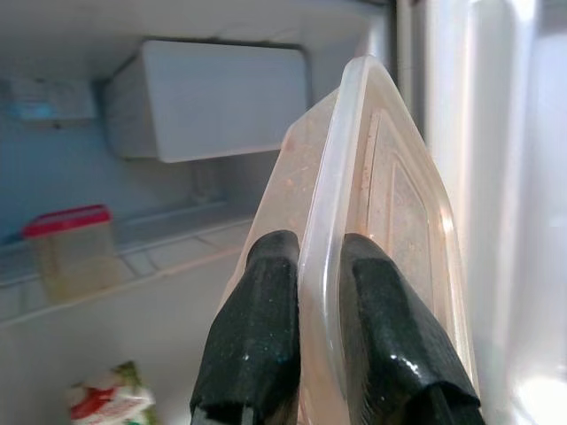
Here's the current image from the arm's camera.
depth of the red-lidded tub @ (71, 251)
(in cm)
It's 30.7 centimeters away.
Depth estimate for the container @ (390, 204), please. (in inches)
Close to 6.5 inches.
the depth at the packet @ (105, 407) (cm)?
Its depth is about 35.1 centimeters.
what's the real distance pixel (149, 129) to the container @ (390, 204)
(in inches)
That's roughly 10.0 inches.
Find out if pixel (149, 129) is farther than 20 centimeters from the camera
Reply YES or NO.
YES
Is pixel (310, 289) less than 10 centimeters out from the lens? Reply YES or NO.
YES
